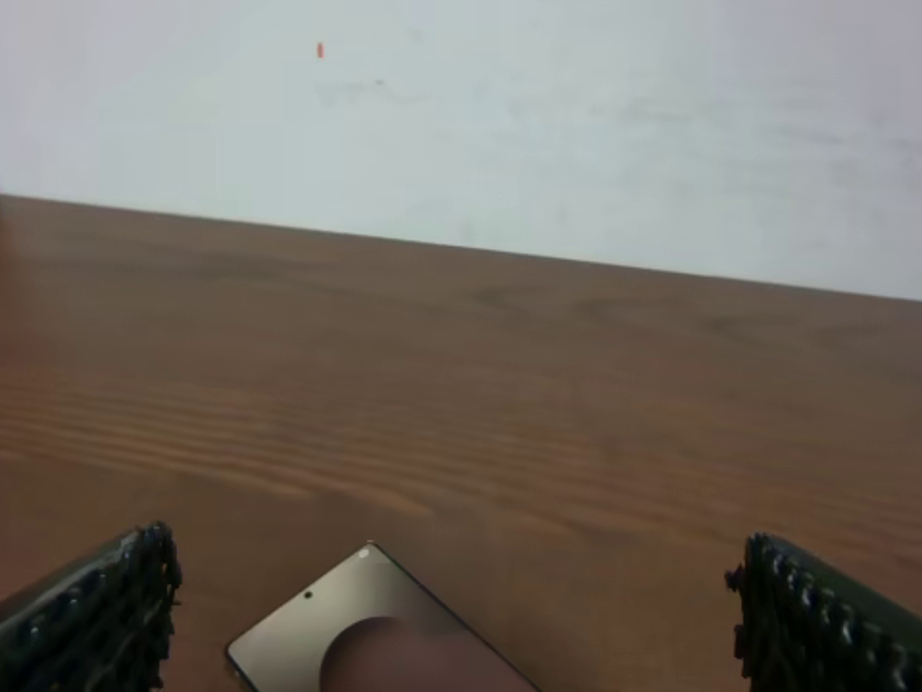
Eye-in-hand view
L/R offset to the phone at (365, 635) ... 0.042 metres left.
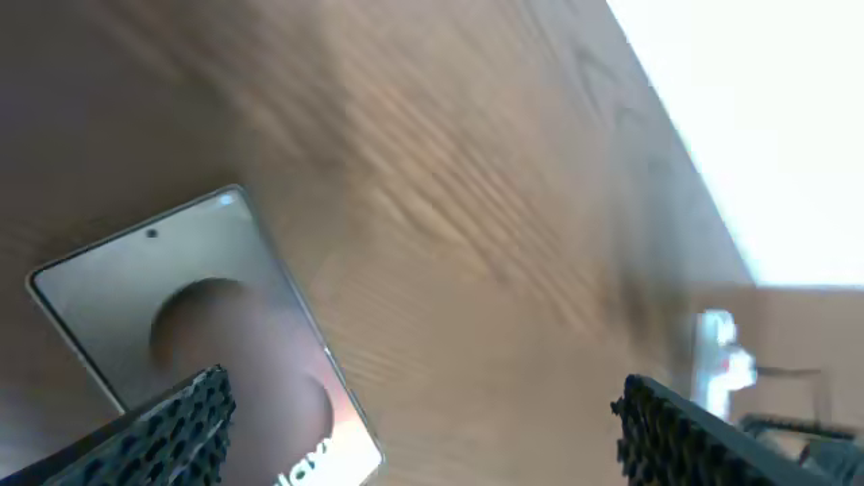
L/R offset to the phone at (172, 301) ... 0.101 metres left.
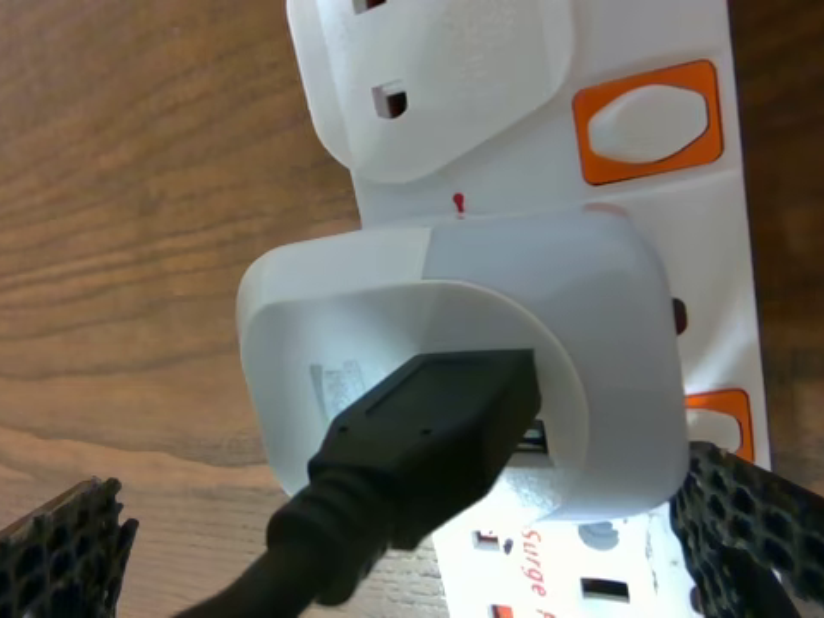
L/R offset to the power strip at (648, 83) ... 0.042 metres right.
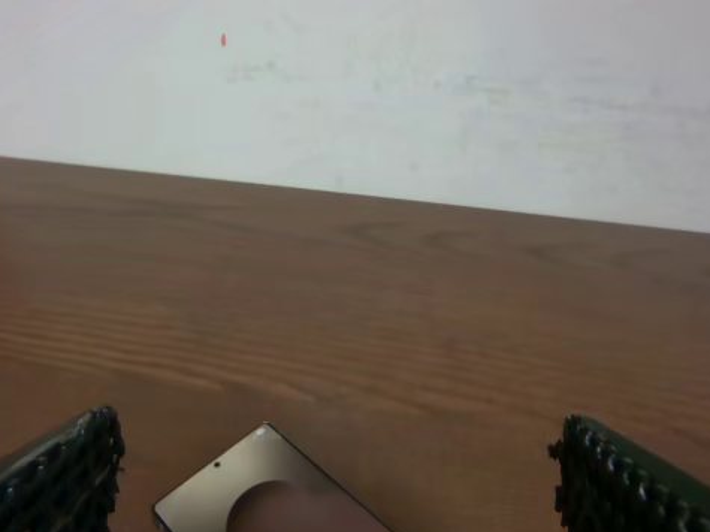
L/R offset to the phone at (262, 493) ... 0.045 metres left.
